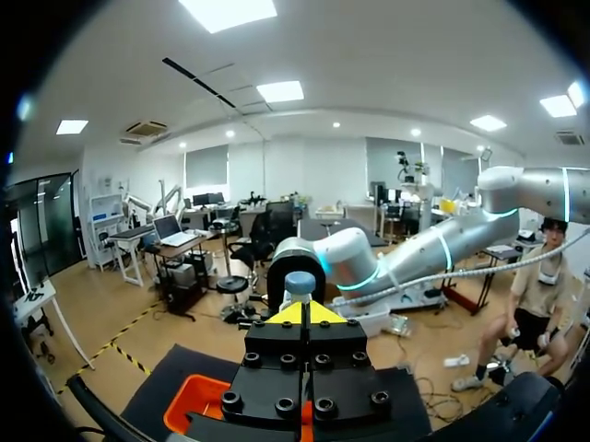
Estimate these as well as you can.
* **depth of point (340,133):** 14.1ft
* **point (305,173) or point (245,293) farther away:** Point (305,173)
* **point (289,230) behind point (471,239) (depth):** 8.6ft
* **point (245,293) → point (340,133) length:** 13.4ft
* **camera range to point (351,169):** 15.4ft
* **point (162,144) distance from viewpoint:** 11.0ft
